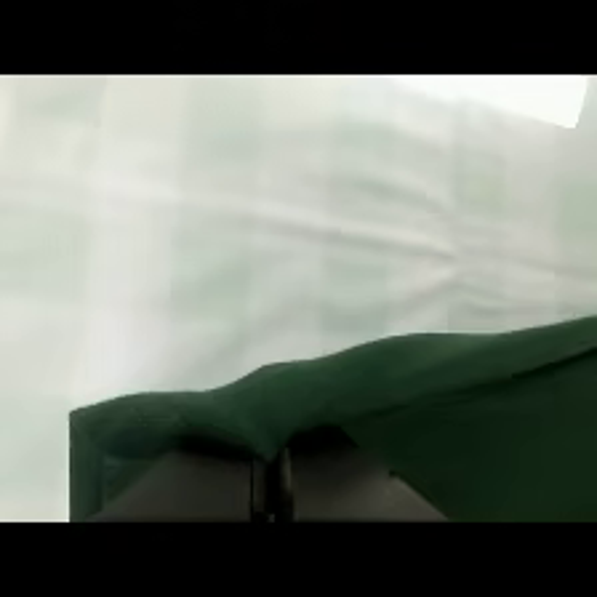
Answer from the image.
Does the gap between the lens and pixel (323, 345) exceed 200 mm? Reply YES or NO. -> YES
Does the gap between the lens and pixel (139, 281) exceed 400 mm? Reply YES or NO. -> NO
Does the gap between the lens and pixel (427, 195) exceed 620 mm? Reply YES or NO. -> NO
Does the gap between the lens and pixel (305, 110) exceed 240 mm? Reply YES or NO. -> YES
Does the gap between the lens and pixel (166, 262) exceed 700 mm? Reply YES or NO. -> NO
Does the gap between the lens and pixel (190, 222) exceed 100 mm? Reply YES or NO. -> YES
